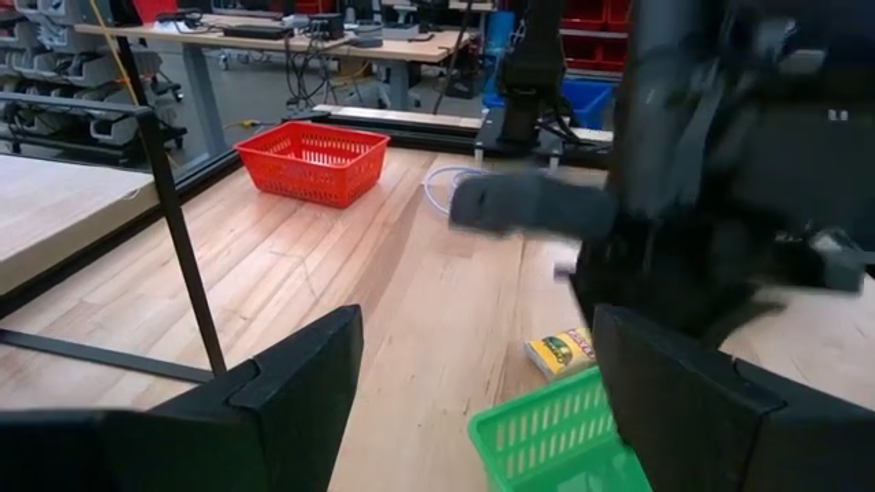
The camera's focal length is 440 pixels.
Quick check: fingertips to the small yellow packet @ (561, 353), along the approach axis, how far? 16 cm
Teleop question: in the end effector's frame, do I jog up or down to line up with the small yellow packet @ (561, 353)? down
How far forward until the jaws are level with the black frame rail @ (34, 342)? 18 cm
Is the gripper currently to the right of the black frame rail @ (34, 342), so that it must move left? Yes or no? yes
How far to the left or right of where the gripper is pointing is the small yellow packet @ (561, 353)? right: 7 cm
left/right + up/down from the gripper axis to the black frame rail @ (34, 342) left: 31 cm; down: 12 cm
